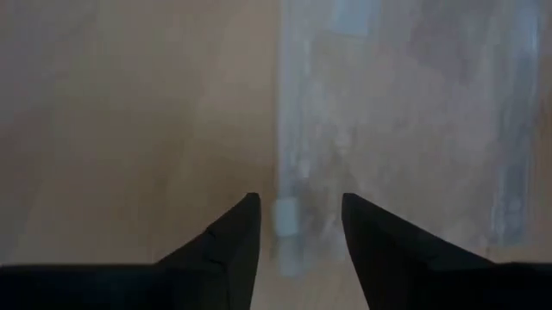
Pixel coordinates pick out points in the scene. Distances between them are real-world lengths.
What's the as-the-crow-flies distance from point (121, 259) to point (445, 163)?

15.6 centimeters

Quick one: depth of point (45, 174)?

9.5 centimeters

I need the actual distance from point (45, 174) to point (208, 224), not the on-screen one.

5.8 centimeters

